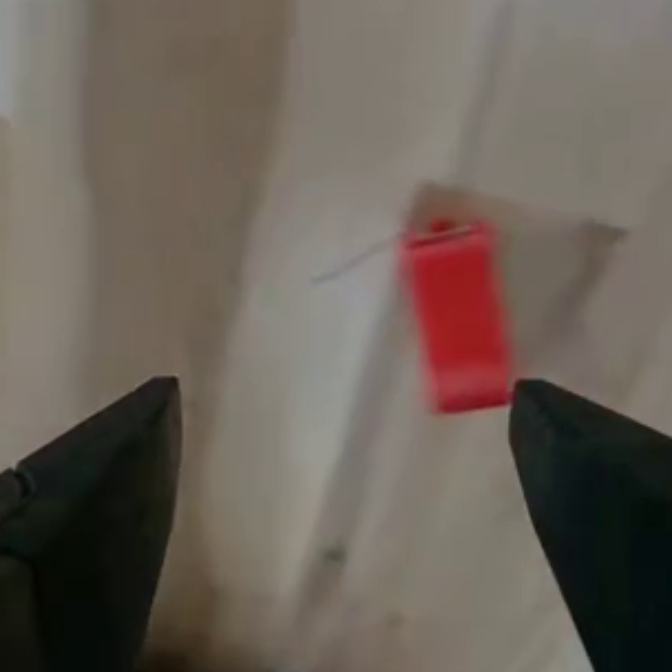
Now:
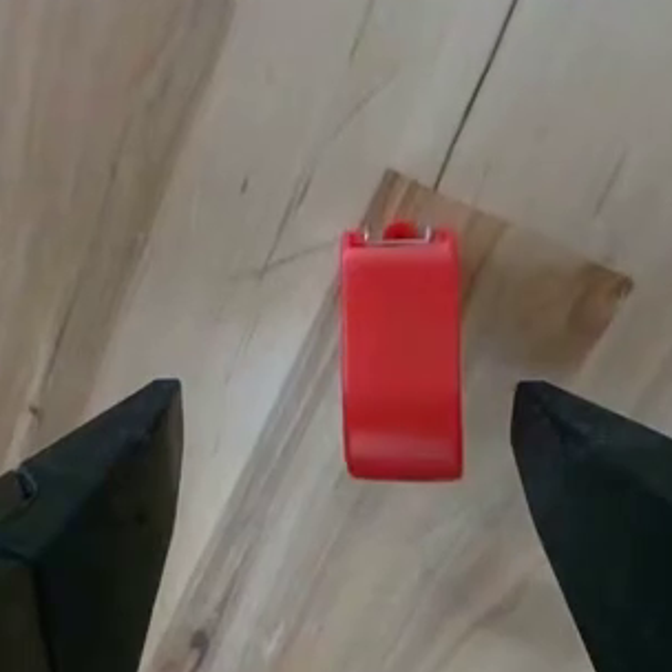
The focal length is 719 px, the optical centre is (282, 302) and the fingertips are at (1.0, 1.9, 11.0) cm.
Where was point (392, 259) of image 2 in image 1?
[437, 254]
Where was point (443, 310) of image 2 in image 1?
[487, 286]
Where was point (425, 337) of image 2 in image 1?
[478, 307]
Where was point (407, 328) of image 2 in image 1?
[464, 303]
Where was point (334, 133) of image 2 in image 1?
[377, 161]
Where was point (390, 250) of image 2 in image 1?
[435, 247]
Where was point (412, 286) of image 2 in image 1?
[455, 270]
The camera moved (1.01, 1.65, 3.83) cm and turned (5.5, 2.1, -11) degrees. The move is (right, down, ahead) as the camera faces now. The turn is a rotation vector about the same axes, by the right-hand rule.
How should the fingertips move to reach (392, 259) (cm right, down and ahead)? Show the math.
Match in image 1: (437, 254)
Lens distortion: small
Corrected for the turn = (437, 254) rotated by (-5.5, -2.1, 11) degrees = (409, 351)
Shift in y = 351 − 259 = 92 px
Pixels from centre = 351 − 302 = 49 px
Depth = (focal length × move down − pixels from centre × move ahead) / shift = (719 × 1.65 − 49 × 3.83) / 92 = (1186.35 − 187.67) / 92 = 998.68 / 92 = 10.9 cm
Right of the camera = (x − centre x) × depth / focal length = (392 − 282) × 10.9 / 719 = 1.7 cm
Down from the camera = (y − centre y) × depth / focal length = (259 − 302) × 10.9 / 719 = -0.7 cm
From the fingertips = (right, down, depth) − fingertips = (1.7, -0.7, 10.9) − (1.0, 1.9, 11.0) = (0.7, -2.6, -0.1) cm
Between the fingers? no
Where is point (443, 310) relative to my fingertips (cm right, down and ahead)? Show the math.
Match in image 1: (487, 286)
Lens distortion: small
Corrected for the turn = (487, 286) rotated by (-5.5, -2.1, 11) degrees = (453, 391)
Shift in y = 391 − 310 = 81 px
Pixels from centre = 391 − 302 = 89 px
Depth = (focal length × move down − pixels from centre × move ahead) / shift = (719 × 1.65 − 89 × 3.83) / 81 = (1186.35 − 340.87) / 81 = 845.48 / 81 = 10.4 cm
Right of the camera = (x − centre x) × depth / focal length = (443 − 282) × 10.4 / 719 = 2.3 cm
Down from the camera = (y − centre y) × depth / focal length = (310 − 302) × 10.4 / 719 = 0.1 cm
From the fingertips = (right, down, depth) − fingertips = (2.3, 0.1, 10.4) − (1.0, 1.9, 11.0) = (1.3, -1.8, -0.6) cm
Between the fingers? no
